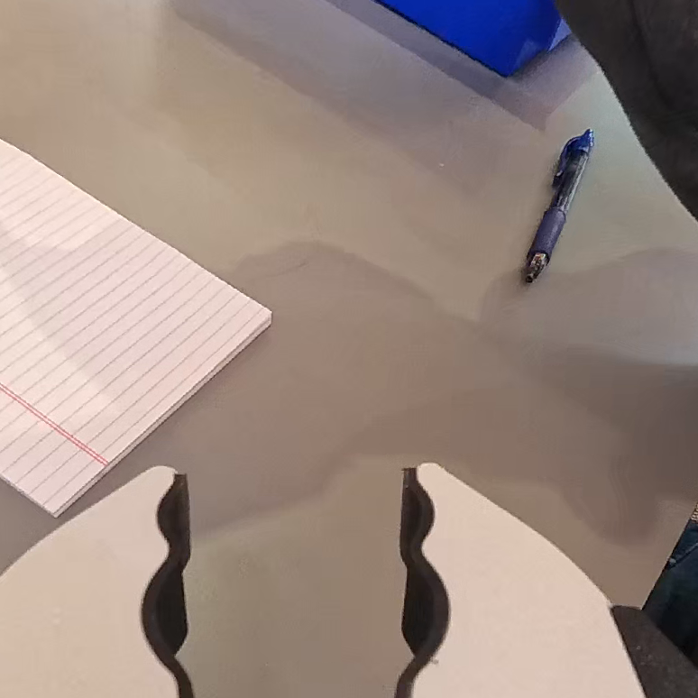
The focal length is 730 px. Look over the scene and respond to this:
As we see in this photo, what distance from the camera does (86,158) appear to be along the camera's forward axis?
36.4cm

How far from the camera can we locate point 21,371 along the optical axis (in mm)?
272

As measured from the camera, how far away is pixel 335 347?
320 millimetres

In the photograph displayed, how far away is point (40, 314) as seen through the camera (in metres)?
0.293

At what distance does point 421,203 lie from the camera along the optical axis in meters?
0.401

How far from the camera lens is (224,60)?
0.445 meters

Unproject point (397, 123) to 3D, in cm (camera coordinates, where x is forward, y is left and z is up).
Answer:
(44.2, -2.4, 11.5)

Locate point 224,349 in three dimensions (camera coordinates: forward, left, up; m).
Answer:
(0.301, 0.052, -0.002)

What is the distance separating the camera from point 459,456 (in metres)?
0.295

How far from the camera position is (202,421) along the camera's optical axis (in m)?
0.278

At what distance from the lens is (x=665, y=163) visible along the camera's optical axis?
11.57 inches
